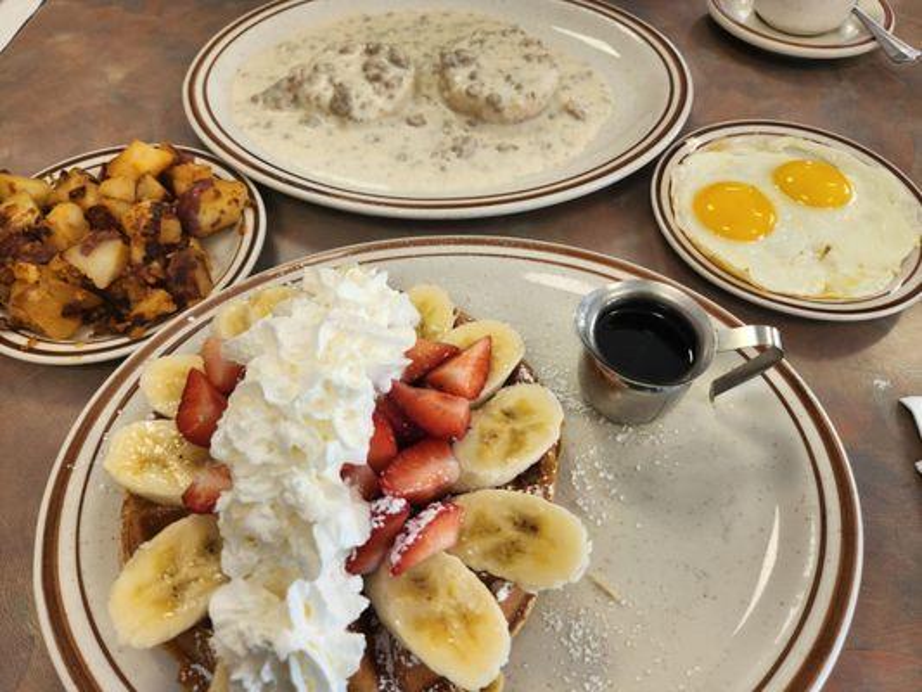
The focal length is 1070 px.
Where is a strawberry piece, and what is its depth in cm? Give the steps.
Location: (421, 473)
Endpoints: (383, 490), (454, 457)
Size in pixels = √((454 - 383)² + (490 - 457)²) = 78 px
True size ≈ 3.1 cm
Distance from the camera = focal length × true size / size in pixels = 1070 × 3.1 / 78 = 42.5 cm
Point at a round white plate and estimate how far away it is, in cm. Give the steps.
Location: (755, 293)
Endpoints: (661, 161), (914, 303)
Size in pixels = √((914 - 661)² + (303 - 161)²) = 290 px
True size ≈ 14.8 cm
Distance from the camera = focal length × true size / size in pixels = 1070 × 14.8 / 290 = 54.6 cm
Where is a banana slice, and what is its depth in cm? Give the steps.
Location: (168, 583)
Endpoints: (121, 642), (215, 519)
Size in pixels = √((215 - 121)² + (642 - 519)²) = 155 px
True size ≈ 5.9 cm
Distance from the camera = focal length × true size / size in pixels = 1070 × 5.9 / 155 = 40.7 cm
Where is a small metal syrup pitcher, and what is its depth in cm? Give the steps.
Location: (651, 395)
Endpoints: (582, 360), (781, 346)
Size in pixels = √((781 - 582)² + (360 - 346)²) = 199 px
True size ≈ 8.9 cm
Distance from the camera = focal length × true size / size in pixels = 1070 × 8.9 / 199 = 47.9 cm
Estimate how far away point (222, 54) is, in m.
0.707
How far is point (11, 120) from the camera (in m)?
0.668
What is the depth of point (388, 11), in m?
0.783
